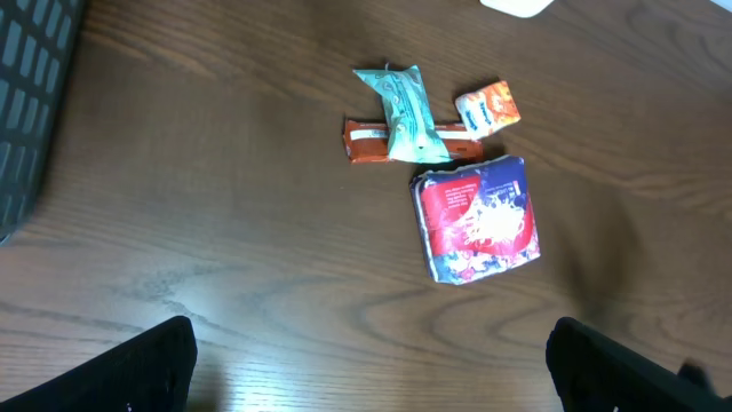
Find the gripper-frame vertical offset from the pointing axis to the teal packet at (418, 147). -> down 4.0 cm
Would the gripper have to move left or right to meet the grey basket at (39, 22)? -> left
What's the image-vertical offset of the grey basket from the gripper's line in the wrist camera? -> up 7.4 cm
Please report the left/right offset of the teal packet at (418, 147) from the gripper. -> right 5.0 cm
